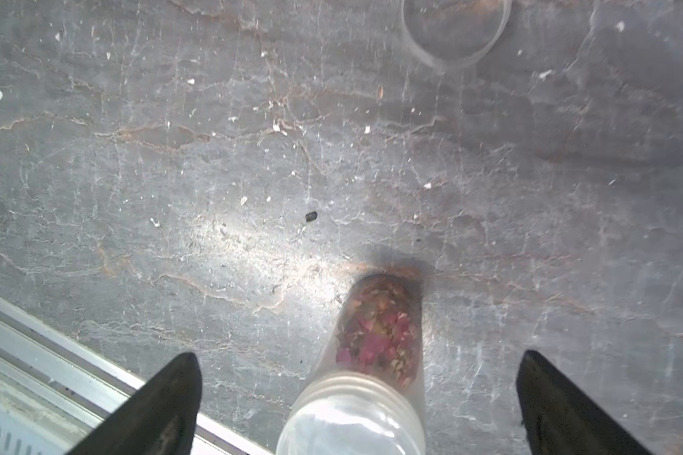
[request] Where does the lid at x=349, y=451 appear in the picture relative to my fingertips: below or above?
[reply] below
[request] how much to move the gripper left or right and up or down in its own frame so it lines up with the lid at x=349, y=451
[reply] left: 0.2 inches and down: 2.0 inches
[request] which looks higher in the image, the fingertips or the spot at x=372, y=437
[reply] the fingertips
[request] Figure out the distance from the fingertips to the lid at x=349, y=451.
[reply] roughly 2.0 inches
